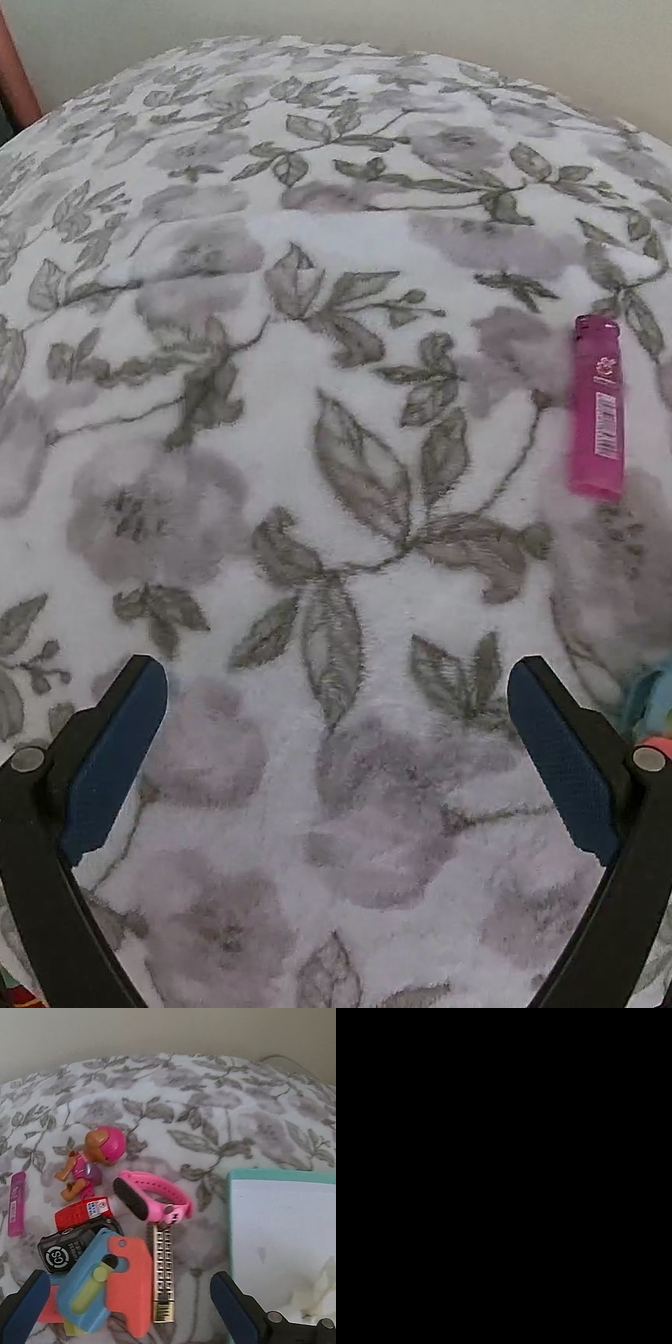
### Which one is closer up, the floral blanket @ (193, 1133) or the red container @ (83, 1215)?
the red container

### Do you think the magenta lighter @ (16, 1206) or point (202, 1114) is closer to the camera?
the magenta lighter @ (16, 1206)

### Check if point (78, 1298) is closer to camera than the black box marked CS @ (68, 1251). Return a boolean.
true

